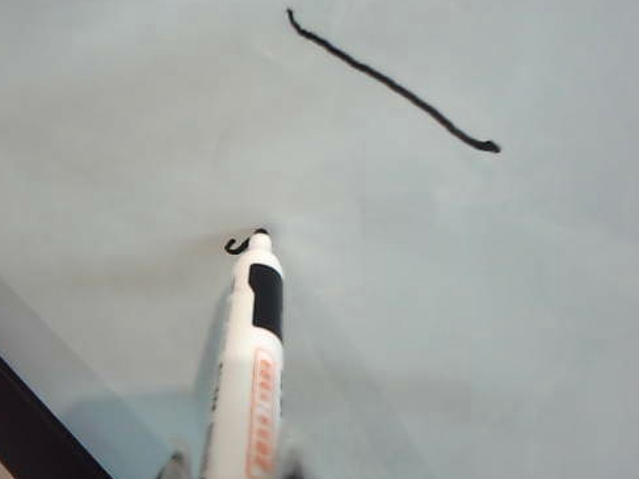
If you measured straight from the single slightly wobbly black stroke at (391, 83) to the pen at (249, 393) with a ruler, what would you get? 8.3 cm
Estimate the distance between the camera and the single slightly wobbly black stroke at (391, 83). 15.0 cm
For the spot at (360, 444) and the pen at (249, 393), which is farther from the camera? The spot at (360, 444)
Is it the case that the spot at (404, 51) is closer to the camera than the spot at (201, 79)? Yes
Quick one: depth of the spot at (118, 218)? 23.8 cm
